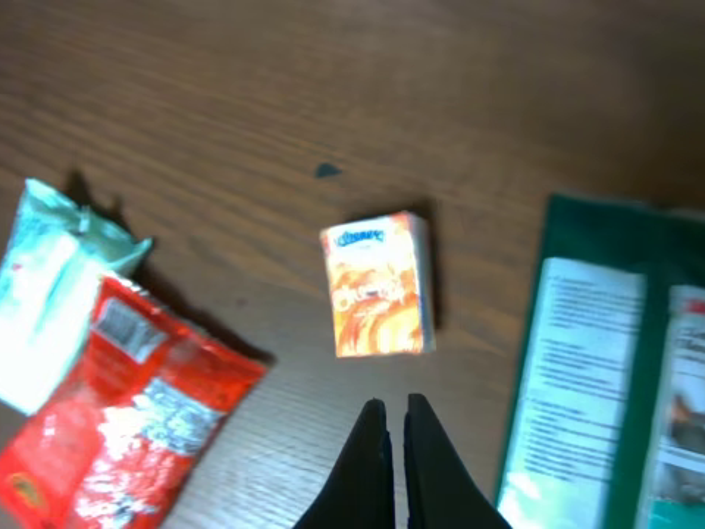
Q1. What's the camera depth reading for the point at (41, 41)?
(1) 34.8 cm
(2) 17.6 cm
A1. 1

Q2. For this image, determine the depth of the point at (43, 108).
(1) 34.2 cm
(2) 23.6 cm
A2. 1

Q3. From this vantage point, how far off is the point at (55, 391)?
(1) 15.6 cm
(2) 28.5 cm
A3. 2

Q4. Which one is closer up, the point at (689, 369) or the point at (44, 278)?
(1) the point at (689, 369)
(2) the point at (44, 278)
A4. 1

